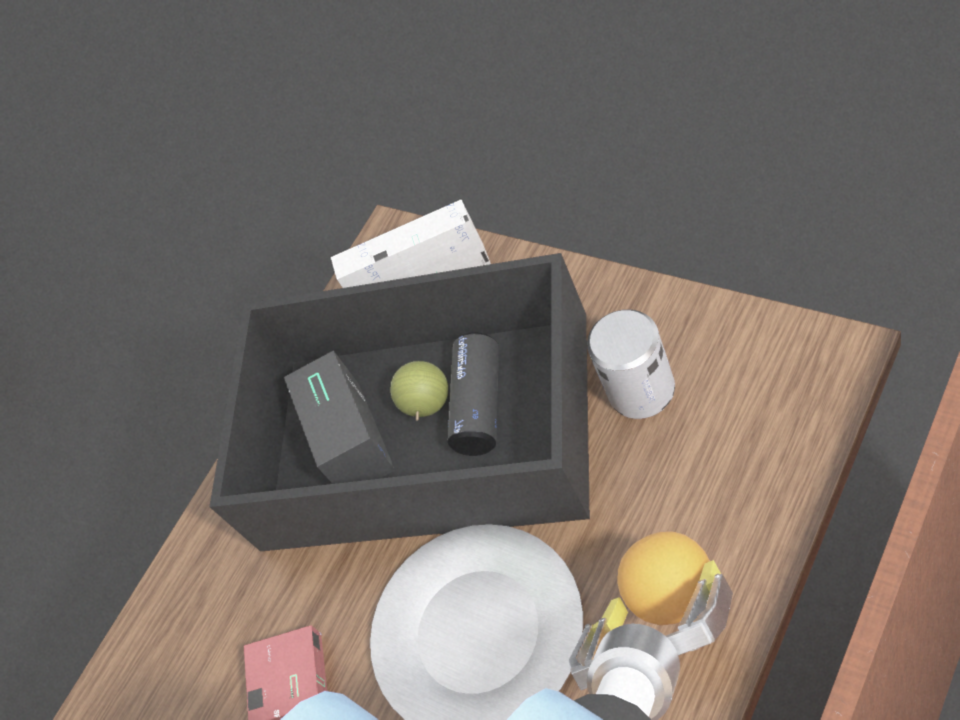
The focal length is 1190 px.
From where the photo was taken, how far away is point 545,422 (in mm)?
1310

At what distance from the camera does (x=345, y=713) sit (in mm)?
750

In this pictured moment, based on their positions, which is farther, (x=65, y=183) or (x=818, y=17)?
(x=65, y=183)

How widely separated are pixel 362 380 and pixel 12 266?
1.624 m

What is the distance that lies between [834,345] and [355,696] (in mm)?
620

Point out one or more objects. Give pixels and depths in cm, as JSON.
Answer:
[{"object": "can", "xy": [631, 363], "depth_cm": 119.0}]

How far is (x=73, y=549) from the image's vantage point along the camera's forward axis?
7.349 ft

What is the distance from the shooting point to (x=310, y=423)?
130.8 cm

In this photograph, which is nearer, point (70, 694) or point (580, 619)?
point (580, 619)

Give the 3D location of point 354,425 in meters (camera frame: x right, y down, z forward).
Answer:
(-0.136, 0.071, 1.289)

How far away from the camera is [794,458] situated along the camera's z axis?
3.945 ft

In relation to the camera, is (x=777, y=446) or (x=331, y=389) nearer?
(x=777, y=446)

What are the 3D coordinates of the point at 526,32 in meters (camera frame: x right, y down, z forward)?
(0.103, -0.723, 2.617)

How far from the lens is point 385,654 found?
3.972ft

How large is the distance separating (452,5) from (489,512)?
5.914ft

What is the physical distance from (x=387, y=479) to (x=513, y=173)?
1.323 m

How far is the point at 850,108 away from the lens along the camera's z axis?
2234mm

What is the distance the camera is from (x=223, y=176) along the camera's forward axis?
2669 mm
